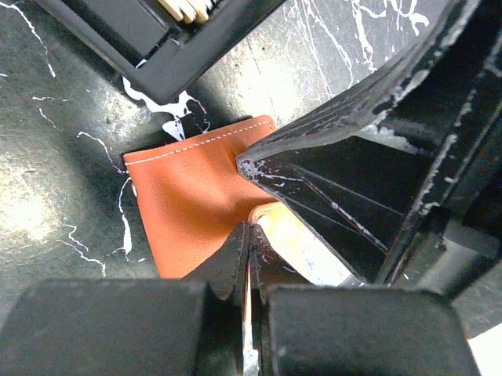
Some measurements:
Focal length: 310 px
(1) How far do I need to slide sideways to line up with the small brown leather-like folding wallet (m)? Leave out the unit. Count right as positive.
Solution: -0.025
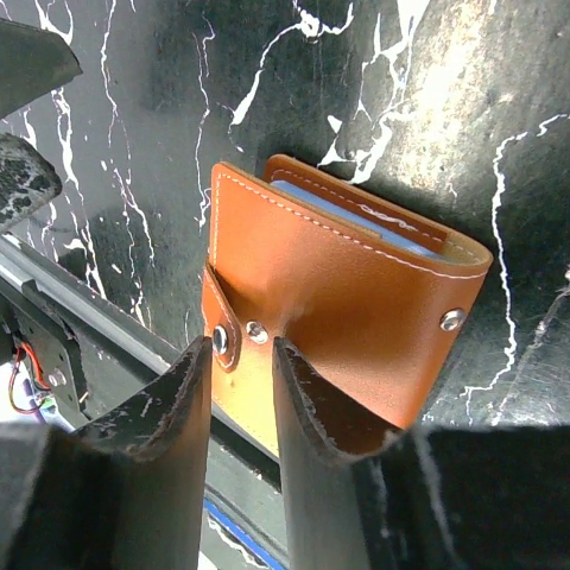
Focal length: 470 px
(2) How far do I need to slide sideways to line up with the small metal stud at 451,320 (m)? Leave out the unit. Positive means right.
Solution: 0.051
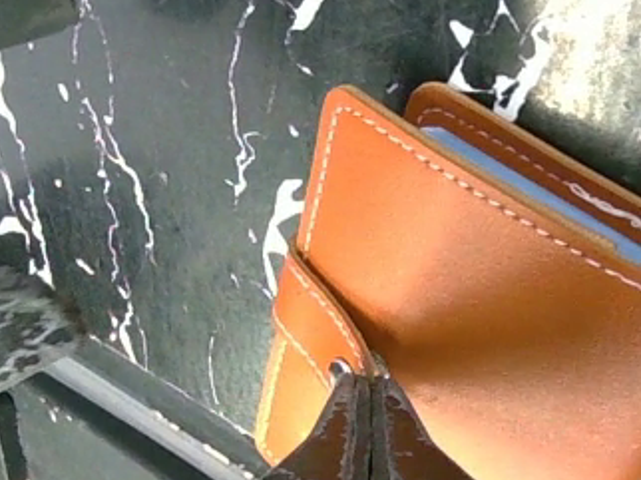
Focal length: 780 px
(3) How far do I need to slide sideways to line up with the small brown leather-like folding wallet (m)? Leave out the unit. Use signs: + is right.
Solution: 0.029
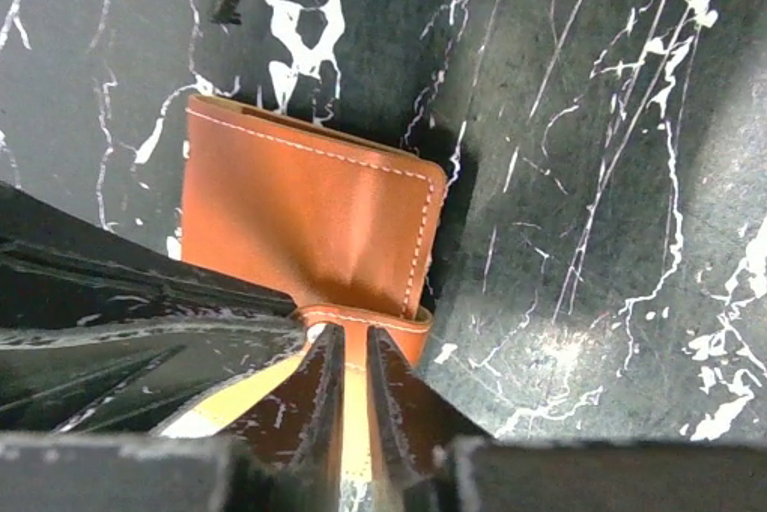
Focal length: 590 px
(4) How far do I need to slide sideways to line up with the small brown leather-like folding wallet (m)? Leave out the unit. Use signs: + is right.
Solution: -0.011
